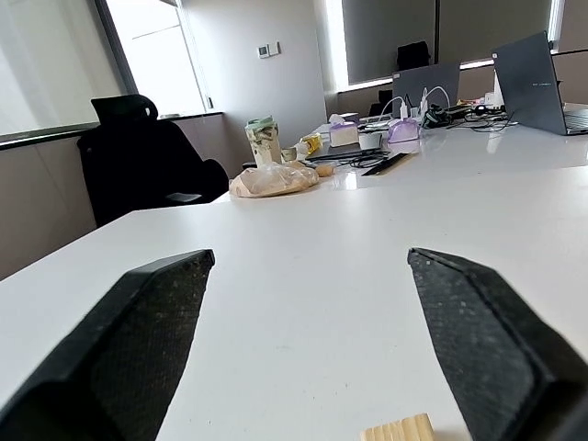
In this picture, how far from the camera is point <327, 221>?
43.5 cm
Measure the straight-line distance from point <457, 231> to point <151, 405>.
36.2 cm
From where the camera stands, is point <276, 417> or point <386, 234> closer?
Point <276, 417>
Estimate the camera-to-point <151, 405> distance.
6.3 cm
